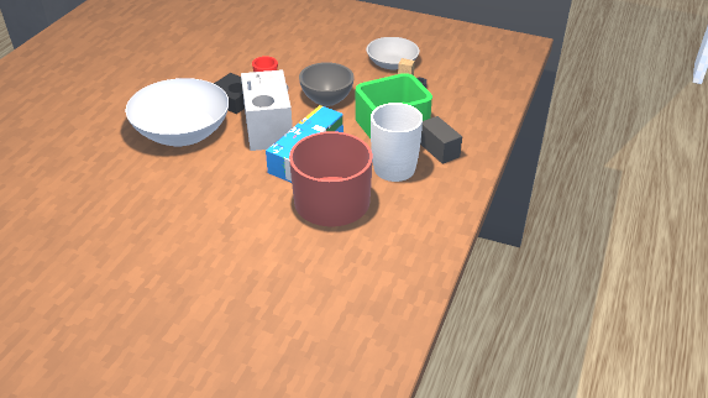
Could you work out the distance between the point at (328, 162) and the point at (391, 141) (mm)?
105 mm.
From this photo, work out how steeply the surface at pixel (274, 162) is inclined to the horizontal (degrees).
89 degrees.
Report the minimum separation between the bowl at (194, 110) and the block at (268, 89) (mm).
24 mm.
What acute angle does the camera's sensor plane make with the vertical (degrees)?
40 degrees.
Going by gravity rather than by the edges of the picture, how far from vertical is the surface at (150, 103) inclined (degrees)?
36 degrees.
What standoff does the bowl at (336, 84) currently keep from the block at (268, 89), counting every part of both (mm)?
29 mm.
